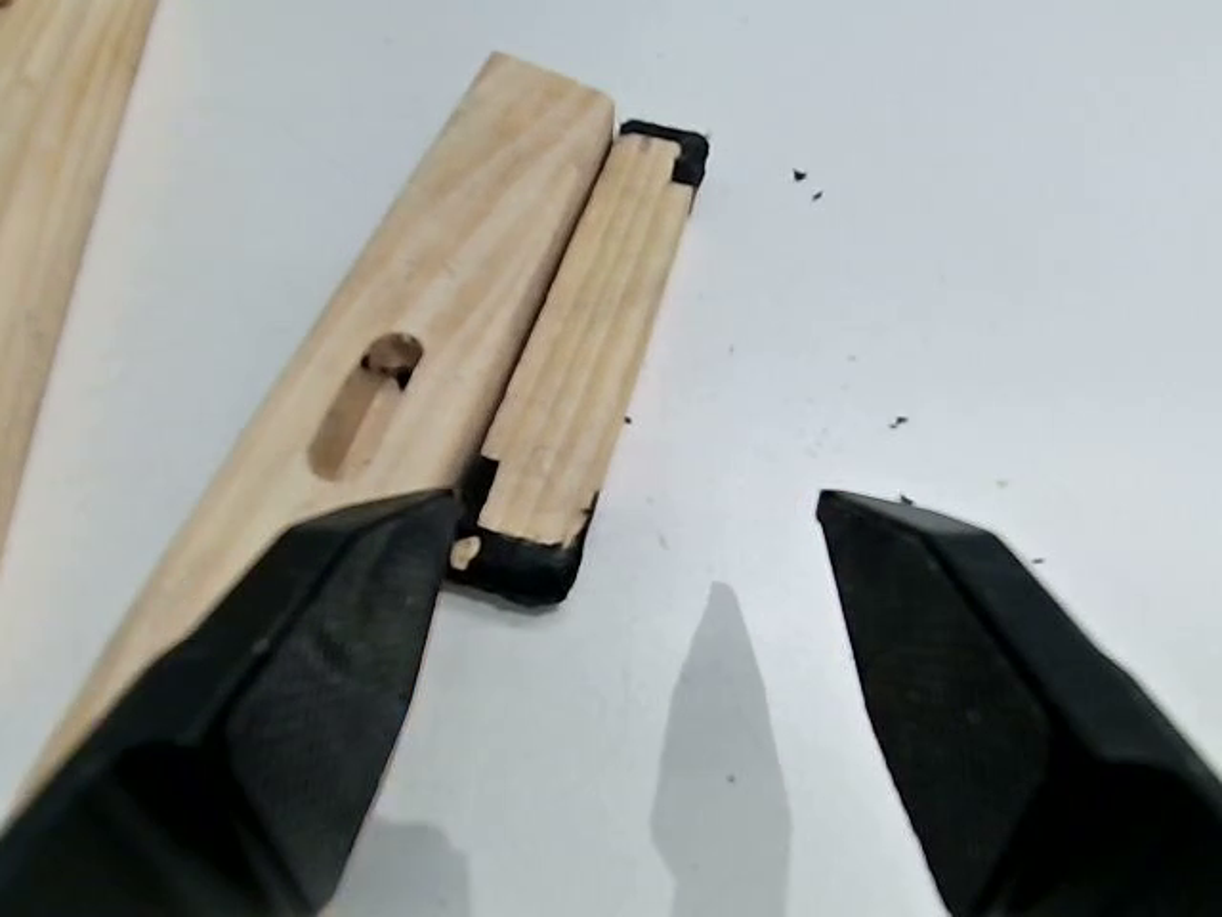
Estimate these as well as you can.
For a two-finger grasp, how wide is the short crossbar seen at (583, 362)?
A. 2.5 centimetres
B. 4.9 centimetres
A.

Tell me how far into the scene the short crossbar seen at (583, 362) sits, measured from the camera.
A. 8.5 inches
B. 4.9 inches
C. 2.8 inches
B.

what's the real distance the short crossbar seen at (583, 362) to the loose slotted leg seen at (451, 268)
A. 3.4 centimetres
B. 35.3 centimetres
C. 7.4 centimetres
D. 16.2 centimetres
A.

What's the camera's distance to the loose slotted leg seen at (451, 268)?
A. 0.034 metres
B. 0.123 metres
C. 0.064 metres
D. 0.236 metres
B.

